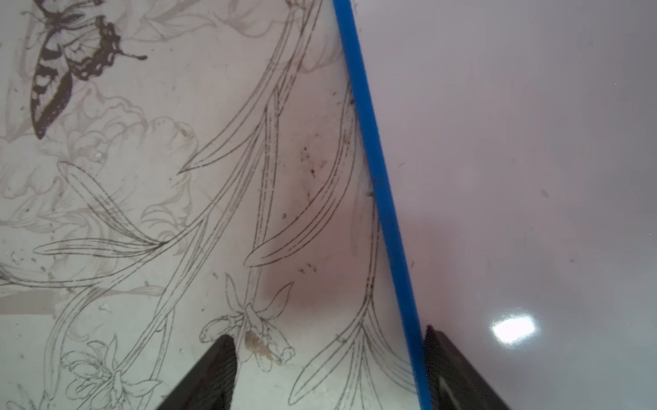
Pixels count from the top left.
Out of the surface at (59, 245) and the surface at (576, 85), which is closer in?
the surface at (576, 85)
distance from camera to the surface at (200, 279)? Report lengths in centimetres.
12.1 centimetres
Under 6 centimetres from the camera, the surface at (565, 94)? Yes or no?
no
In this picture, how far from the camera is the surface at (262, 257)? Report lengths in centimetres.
11.5 centimetres
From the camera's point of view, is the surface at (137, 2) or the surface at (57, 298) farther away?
the surface at (57, 298)
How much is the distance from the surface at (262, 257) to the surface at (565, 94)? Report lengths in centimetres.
11.7 centimetres
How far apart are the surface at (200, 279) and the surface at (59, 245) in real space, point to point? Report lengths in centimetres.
7.4 centimetres
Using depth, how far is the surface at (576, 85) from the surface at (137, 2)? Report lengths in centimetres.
16.6 centimetres
